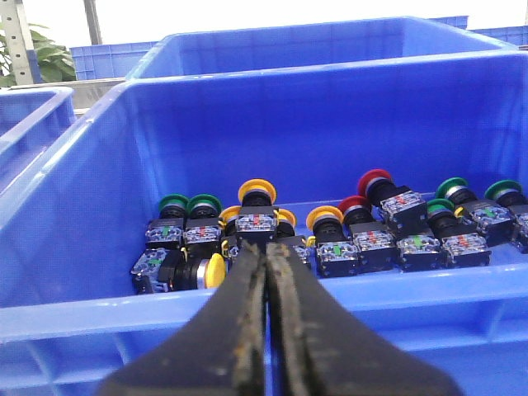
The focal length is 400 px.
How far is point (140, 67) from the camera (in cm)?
49.2
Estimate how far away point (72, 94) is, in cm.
39.4
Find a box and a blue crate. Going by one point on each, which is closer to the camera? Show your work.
Box: pixel (35, 115), depth ≈ 34.0 cm
Blue crate: pixel (187, 54), depth ≈ 70.9 cm
Depths: 34.0 < 70.9
Answer: box
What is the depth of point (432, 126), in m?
0.444
